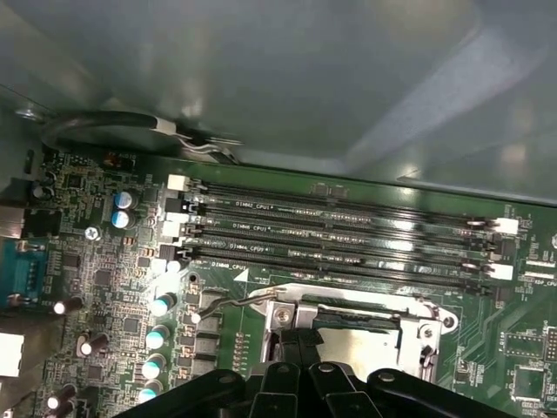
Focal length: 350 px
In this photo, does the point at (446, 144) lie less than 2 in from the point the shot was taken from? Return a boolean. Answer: false
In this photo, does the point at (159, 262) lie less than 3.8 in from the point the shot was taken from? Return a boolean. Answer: false
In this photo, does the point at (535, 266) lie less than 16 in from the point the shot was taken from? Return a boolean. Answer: true
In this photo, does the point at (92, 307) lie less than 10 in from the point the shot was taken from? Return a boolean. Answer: true
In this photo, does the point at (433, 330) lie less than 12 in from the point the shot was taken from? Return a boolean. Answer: true
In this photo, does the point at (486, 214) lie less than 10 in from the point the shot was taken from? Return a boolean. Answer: true
